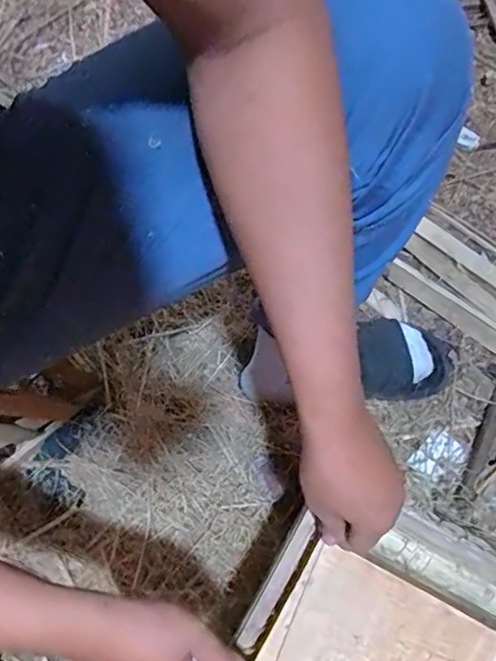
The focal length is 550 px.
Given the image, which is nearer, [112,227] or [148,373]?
[112,227]

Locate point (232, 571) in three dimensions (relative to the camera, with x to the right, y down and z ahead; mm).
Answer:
(-19, 310, 684)

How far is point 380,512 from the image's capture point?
1.333ft

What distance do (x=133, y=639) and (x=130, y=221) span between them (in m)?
0.309

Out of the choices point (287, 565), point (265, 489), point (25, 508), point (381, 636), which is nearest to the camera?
point (381, 636)

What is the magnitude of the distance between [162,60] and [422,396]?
560 millimetres

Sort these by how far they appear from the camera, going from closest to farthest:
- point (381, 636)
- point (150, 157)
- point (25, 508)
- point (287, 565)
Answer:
point (150, 157)
point (381, 636)
point (287, 565)
point (25, 508)

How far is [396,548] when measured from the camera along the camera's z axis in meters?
0.490

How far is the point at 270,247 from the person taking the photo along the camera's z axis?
12.78 inches

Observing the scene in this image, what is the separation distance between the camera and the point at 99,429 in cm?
76.9

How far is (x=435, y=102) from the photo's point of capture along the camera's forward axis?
1.148ft

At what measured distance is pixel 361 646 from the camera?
443mm

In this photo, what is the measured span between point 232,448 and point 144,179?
1.410ft

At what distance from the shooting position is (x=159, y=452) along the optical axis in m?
0.710

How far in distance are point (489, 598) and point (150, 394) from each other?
1.551 ft

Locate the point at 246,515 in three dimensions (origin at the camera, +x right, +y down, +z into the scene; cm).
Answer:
(-0.1, 23.8, 68.4)

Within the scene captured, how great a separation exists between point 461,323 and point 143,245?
55.1cm

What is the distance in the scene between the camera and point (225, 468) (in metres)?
0.715

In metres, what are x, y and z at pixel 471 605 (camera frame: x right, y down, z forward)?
(0.208, 0.256, 0.475)

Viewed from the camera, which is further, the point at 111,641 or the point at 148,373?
the point at 148,373

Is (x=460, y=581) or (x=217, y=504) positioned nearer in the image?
(x=460, y=581)

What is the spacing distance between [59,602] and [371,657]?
0.848 ft

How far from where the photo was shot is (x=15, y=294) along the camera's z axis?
40.3cm
